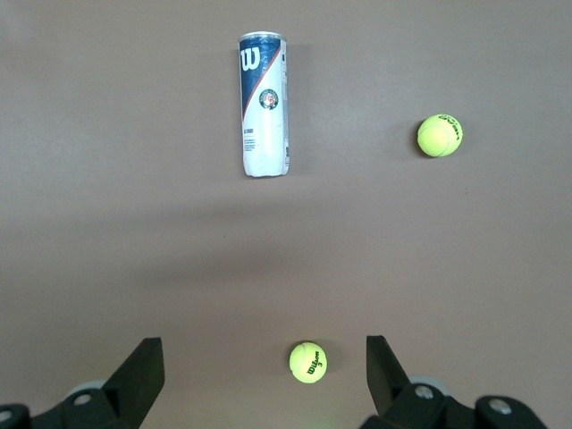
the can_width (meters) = 0.07
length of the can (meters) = 0.21
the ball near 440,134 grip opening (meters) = 0.07
